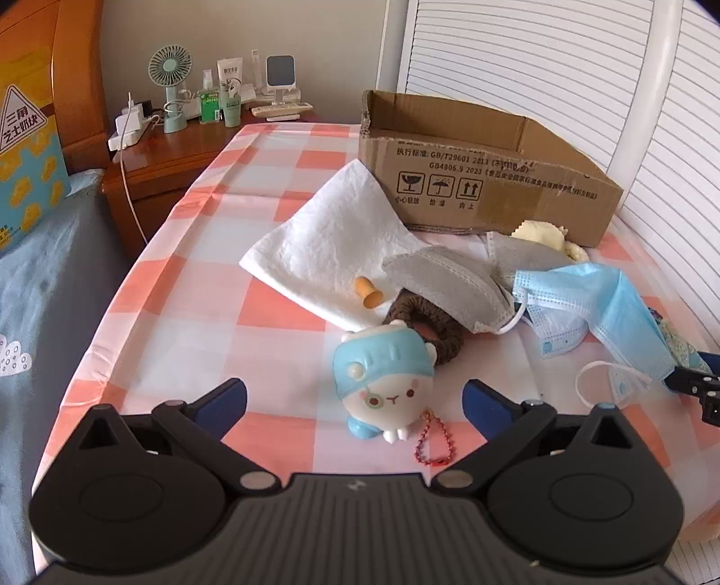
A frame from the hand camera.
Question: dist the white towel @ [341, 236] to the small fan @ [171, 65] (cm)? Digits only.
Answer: 66.7

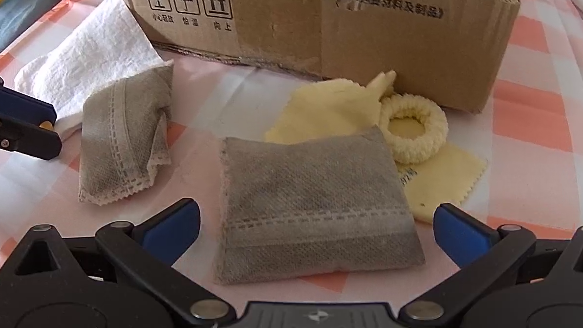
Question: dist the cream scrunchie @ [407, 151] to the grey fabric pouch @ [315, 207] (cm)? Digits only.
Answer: 5.9

